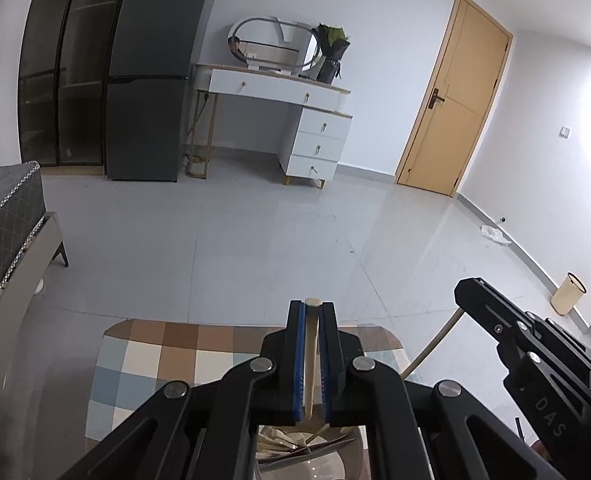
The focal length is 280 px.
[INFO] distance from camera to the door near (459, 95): 6.8 feet.
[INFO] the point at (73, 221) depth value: 3.4 feet.
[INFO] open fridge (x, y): Not in this picture.
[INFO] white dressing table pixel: (293, 117)
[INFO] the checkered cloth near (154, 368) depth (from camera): 1.2 feet.
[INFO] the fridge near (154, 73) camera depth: 3.7 feet.
